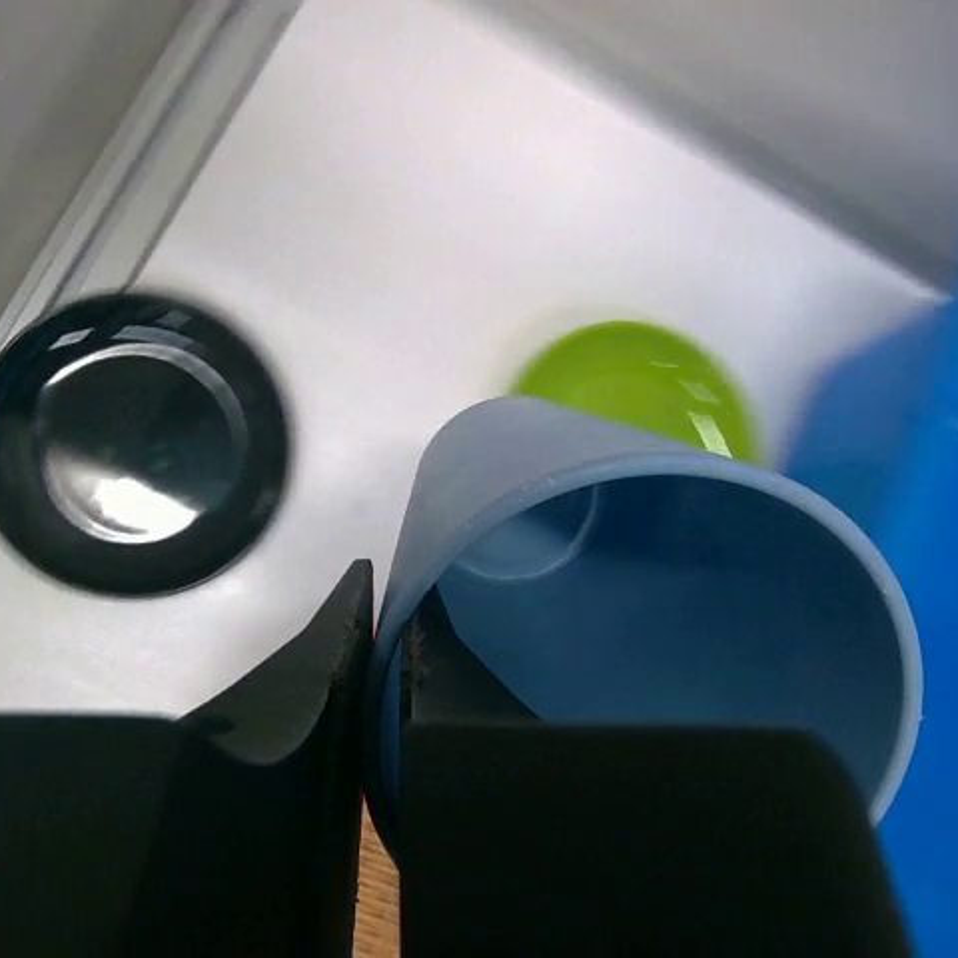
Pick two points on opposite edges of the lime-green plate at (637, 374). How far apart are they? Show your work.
True span ≈ 11.6 cm
Opposite edges: (549, 348), (747, 408)
Span in pixels = √((747 - 549)² + (408 - 348)²) = 207 px
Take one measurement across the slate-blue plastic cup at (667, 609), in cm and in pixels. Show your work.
True span ≈ 7.8 cm
Opposite edges: (380, 626), (903, 596)
Span in pixels = √((903 - 380)² + (626 - 596)²) = 524 px
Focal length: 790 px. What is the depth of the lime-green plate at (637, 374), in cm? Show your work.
Distance = focal length · true span / span in pixels = 790 · 11.6 / 207 = 44.3 cm
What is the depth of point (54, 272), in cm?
39.0
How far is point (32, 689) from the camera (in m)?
0.37
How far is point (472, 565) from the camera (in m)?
0.23
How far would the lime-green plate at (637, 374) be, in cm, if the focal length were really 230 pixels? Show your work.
Distance = focal length · true span / span in pixels = 230 · 11.6 / 207 = 12.9 cm
